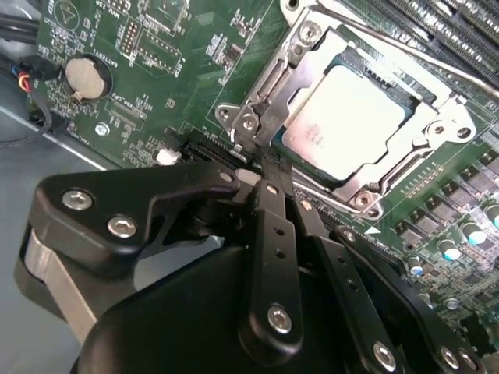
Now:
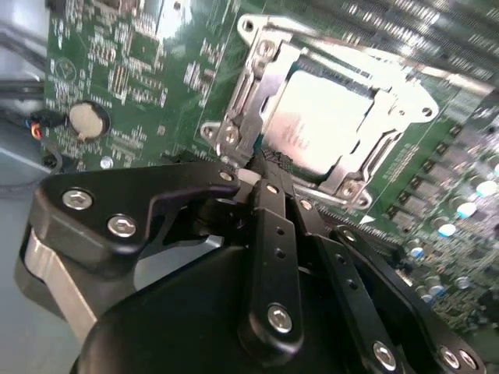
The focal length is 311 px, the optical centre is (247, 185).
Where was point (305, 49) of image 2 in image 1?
[352, 42]
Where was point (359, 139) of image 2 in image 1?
[387, 150]
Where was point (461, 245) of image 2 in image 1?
[459, 269]
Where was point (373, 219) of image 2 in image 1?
[379, 231]
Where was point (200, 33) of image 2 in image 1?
[235, 0]
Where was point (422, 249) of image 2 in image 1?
[422, 268]
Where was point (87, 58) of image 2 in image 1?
[95, 4]
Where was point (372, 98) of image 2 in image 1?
[412, 108]
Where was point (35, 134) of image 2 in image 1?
[23, 85]
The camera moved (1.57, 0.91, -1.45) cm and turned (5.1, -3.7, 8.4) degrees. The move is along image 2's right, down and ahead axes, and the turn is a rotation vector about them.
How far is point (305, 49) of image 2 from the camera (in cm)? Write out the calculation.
In image 1: (352, 42)
Lens distortion: small
Without the rotation = (352, 42) rotated by (-5.1, 3.7, -8.4) degrees = (350, 57)
Disparity in x = 350 - 305 = 45 px
Pixels from centre = 350 - 247 = 103 px
Depth = (focal length · move right - pixels from centre · move ahead) / disparity = (311 · 1.57 - 103 · (-1.45)) / 45 = (488.27 - (-149.35)) / 45 = 637.62 / 45 = 14.2 cm
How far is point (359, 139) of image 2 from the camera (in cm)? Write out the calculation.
In image 1: (387, 150)
Lens distortion: small
Without the rotation = (387, 150) rotated by (-5.1, 3.7, -8.4) degrees = (406, 155)
Disparity in x = 406 - 359 = 47 px
Pixels from centre = 406 - 247 = 159 px
Depth = (focal length · move right - pixels from centre · move ahead) / disparity = (311 · 1.57 - 159 · (-1.45)) / 47 = (488.27 - (-230.55)) / 47 = 718.82 / 47 = 15.3 cm
